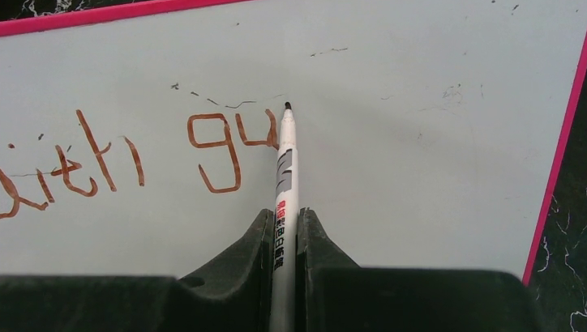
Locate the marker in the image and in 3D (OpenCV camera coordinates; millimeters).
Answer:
(285, 164), at (-3, 0, 161)

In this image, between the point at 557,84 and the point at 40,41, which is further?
the point at 557,84

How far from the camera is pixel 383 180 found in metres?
0.22

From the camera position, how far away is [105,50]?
17.2 centimetres

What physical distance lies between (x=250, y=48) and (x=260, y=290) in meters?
0.13

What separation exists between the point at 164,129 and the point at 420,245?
7.41 inches

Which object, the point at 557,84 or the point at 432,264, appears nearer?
the point at 557,84

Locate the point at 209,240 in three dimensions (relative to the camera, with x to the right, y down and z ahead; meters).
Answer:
(-0.054, 0.048, 0.227)

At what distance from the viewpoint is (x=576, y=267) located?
35.8cm

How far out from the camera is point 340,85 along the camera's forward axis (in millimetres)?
192

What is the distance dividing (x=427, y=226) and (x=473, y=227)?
0.04m

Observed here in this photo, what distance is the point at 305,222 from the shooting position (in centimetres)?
12.1

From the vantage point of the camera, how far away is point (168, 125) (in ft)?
0.63

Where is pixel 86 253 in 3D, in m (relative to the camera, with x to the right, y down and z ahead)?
(-0.130, 0.055, 0.223)

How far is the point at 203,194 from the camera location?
213 mm

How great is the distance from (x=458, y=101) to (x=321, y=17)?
9.5 cm

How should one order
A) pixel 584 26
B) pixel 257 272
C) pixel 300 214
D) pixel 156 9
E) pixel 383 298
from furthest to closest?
pixel 584 26
pixel 156 9
pixel 300 214
pixel 257 272
pixel 383 298

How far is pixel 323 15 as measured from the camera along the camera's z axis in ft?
0.57
